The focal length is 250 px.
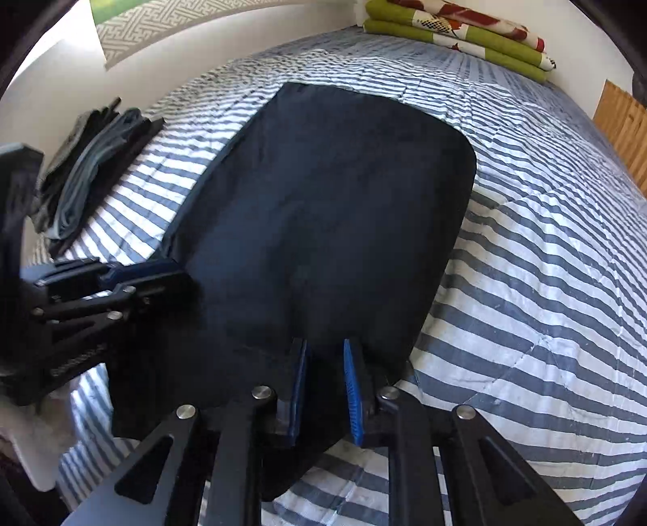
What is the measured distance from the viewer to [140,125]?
0.890 ft

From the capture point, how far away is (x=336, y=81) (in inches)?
12.13

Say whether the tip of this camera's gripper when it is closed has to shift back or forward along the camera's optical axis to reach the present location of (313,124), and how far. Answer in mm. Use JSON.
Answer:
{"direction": "forward", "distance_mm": 30}

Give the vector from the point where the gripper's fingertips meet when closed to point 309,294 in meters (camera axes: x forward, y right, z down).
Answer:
(0.005, -0.009, -0.029)

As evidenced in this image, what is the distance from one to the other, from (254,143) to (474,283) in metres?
0.193

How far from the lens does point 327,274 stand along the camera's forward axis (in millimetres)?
135

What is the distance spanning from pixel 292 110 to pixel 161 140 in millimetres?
270

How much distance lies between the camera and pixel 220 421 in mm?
66

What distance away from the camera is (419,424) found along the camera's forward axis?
60 mm

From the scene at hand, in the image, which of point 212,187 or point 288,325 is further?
point 212,187

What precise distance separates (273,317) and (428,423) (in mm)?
98

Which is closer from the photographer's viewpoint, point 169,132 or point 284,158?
point 284,158

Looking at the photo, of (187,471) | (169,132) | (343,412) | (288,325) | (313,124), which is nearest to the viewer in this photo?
(187,471)

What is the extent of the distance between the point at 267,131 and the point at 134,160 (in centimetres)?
28.0

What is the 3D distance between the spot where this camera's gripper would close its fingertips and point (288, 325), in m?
0.024

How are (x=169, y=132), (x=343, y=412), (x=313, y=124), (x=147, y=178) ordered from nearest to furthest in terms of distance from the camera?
(x=343, y=412)
(x=313, y=124)
(x=147, y=178)
(x=169, y=132)

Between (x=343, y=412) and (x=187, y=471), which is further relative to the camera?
(x=343, y=412)

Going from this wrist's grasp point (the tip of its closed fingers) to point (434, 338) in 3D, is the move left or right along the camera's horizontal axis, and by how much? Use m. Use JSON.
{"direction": "right", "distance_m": 0.060}

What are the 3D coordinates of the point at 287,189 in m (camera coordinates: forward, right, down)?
(0.155, -0.024, -0.060)

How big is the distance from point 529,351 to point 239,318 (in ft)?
0.593

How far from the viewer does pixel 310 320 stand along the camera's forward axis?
13.1 centimetres

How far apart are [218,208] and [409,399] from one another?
0.169 m

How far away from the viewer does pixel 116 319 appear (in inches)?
3.34

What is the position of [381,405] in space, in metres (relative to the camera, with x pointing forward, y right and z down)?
(0.073, 0.019, 0.041)

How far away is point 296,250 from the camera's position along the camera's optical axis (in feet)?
0.467

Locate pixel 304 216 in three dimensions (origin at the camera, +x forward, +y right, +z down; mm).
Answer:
(146, -12, -39)

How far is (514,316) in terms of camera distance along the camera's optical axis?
12.3cm
